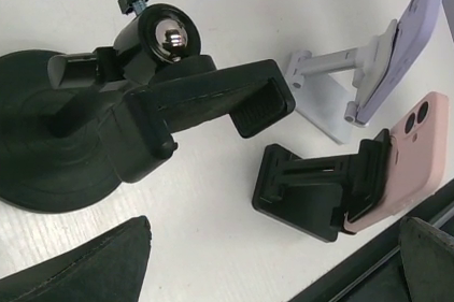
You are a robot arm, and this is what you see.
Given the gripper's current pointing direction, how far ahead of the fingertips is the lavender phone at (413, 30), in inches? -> 8.3 in
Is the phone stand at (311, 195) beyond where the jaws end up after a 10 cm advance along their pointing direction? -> Yes
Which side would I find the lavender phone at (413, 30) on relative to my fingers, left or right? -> Right
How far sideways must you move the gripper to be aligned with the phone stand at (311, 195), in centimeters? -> 3.5 cm right
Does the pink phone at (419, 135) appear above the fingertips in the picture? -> Yes
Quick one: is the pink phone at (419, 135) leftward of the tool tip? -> No
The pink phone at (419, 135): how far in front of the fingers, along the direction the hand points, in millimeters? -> 127 mm
